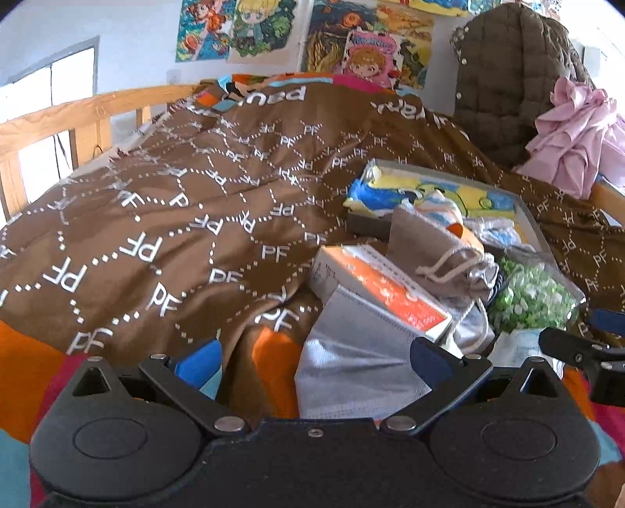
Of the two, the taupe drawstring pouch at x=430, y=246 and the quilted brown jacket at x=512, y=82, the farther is the quilted brown jacket.
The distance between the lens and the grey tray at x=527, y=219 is 47 cm.
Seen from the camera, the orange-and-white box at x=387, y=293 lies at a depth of 24 cm.
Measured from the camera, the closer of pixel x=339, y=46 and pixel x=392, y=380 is pixel x=392, y=380.
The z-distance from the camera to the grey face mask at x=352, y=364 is 18 cm.
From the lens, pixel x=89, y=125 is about 37 cm away.
